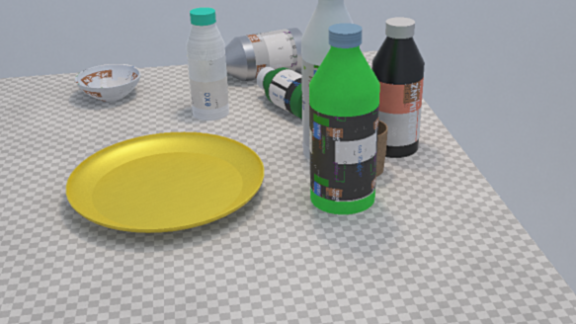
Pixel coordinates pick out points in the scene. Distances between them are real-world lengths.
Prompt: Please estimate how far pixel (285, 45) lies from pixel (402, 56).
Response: 269 millimeters

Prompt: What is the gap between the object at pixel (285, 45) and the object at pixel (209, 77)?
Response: 54 millimeters

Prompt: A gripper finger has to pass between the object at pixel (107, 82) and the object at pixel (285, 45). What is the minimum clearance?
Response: 93 millimeters

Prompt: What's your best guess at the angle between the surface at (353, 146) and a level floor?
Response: 90°

